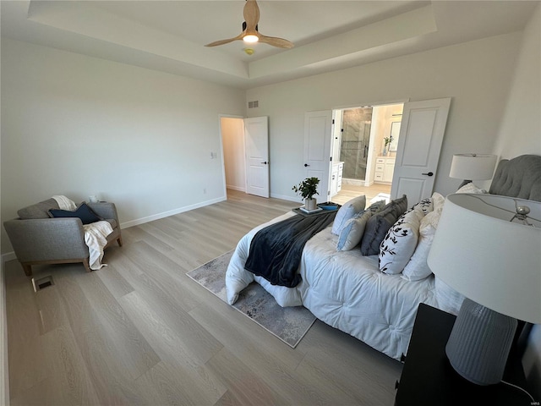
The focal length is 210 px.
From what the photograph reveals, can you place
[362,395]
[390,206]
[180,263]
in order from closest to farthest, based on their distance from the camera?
[362,395], [390,206], [180,263]

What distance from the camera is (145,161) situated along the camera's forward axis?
13.0ft

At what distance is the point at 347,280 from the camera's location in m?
1.54

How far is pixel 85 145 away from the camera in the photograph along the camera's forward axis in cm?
326

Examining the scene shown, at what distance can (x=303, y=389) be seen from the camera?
1.36 m

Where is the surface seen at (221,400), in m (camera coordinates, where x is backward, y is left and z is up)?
(-1.31, 0.30, -1.20)

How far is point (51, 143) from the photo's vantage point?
9.72ft

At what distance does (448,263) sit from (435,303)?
853 mm

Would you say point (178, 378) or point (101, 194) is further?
point (101, 194)

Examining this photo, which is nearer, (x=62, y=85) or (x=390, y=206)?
(x=390, y=206)

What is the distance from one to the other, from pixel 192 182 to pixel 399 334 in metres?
4.45

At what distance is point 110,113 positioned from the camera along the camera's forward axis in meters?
3.42

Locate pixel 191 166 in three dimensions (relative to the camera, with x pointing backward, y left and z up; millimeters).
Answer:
(-4672, 1721, 801)

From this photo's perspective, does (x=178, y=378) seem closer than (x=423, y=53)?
Yes

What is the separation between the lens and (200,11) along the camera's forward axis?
8.65 ft

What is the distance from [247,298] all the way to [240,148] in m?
4.74

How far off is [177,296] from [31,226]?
175cm

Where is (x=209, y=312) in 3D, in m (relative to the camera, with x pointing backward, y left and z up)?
(-1.96, 0.56, -1.00)

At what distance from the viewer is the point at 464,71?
3008mm

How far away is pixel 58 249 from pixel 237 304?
2.13 meters

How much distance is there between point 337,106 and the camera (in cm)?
419

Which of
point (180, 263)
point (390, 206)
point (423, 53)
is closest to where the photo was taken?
point (390, 206)

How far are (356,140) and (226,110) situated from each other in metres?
4.17
